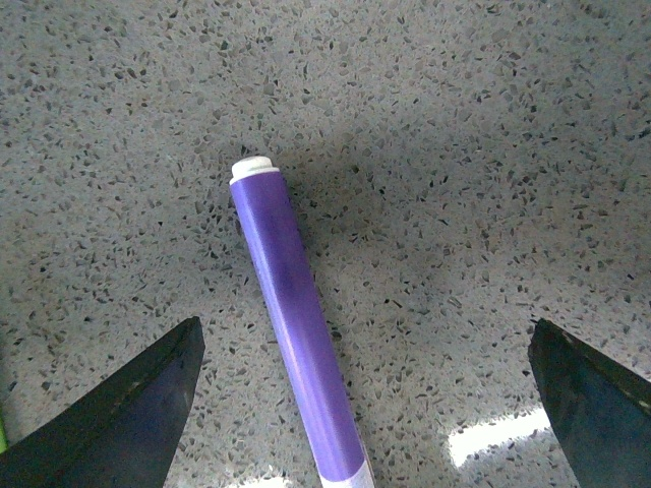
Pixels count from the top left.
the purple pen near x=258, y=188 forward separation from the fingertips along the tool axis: 2.9 cm
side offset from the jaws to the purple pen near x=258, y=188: 2.7 cm left
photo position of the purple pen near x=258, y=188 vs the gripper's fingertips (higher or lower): higher
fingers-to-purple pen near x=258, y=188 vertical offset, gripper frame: 2.8 cm up
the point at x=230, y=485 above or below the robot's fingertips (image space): below
